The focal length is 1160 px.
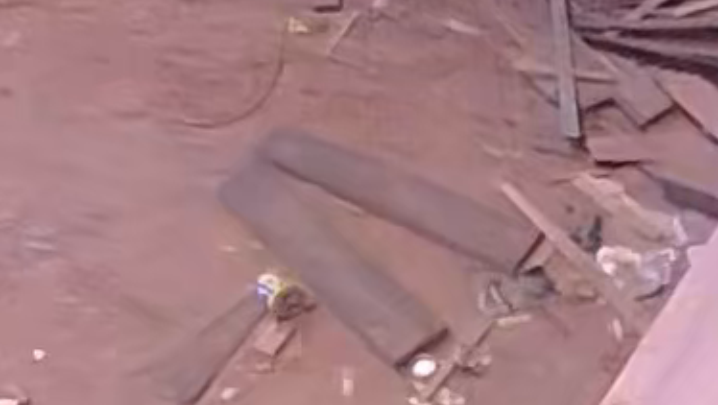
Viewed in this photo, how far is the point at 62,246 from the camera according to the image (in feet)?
7.026

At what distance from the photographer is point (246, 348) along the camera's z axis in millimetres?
1921

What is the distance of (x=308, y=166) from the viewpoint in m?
2.217

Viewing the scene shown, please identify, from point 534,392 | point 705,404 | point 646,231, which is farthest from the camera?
point 646,231

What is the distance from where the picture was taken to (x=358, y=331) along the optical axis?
6.370 feet

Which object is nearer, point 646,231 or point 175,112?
point 646,231

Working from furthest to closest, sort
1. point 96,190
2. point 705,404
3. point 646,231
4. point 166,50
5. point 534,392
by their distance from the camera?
point 166,50 > point 96,190 > point 646,231 > point 534,392 > point 705,404

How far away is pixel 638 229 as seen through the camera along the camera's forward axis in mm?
2094

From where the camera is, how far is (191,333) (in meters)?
1.954

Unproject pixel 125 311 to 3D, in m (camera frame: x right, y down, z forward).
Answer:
(-0.386, 0.182, 1.987)

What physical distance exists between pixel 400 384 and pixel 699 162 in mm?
759

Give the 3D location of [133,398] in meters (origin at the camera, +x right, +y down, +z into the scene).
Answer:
(-0.354, 0.309, 1.886)

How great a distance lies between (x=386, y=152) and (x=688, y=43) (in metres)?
0.698

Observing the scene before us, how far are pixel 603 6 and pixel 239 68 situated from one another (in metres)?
0.827

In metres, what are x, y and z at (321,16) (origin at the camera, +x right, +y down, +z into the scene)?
(-0.085, -0.427, 2.674)

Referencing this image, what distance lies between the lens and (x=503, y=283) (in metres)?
1.997

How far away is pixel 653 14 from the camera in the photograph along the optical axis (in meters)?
2.469

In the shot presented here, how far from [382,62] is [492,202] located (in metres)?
0.542

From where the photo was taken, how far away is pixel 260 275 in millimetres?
1990

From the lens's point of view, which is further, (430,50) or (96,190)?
(430,50)

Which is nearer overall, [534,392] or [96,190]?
[534,392]

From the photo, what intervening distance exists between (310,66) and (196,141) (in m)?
0.286

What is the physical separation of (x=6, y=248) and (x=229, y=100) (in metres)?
0.520
